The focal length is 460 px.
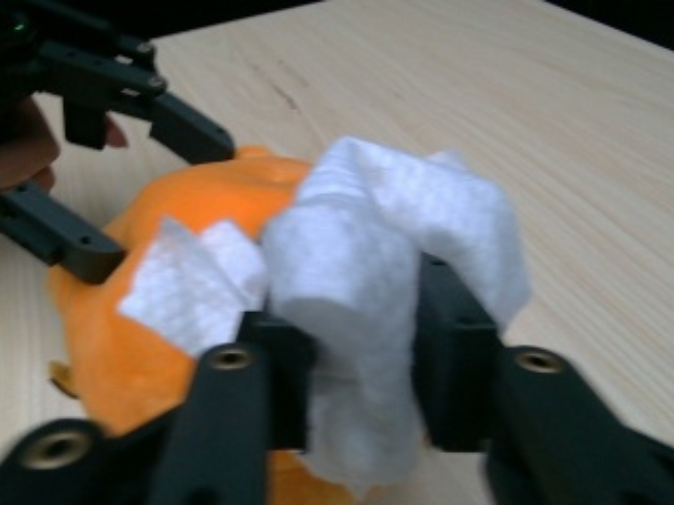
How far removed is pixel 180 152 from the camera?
200 millimetres

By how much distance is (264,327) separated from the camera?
7.3 cm

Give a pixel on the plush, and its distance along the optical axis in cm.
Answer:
[129,356], 10.1 cm

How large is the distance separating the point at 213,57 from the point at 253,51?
0.039 m

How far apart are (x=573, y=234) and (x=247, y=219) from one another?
217 millimetres

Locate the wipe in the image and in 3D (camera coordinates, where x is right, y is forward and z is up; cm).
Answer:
(382,274), at (0.7, 7.7, -0.4)

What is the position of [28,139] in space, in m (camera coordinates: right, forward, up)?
(-0.130, 0.185, 0.048)

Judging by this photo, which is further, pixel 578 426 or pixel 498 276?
pixel 498 276

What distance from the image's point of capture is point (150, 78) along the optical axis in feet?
0.611

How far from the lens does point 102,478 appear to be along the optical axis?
0.162 feet

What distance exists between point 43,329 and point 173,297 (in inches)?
6.56

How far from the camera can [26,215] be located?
137 mm

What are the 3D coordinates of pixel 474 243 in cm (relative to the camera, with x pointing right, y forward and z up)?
(2.8, 9.6, 0.2)

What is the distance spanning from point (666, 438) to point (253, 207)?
0.613ft

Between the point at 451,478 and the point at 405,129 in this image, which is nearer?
the point at 451,478

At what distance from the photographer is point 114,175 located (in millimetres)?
303

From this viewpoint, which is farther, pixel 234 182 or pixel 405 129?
pixel 405 129

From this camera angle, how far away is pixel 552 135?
0.336m

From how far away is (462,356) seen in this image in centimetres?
7.1
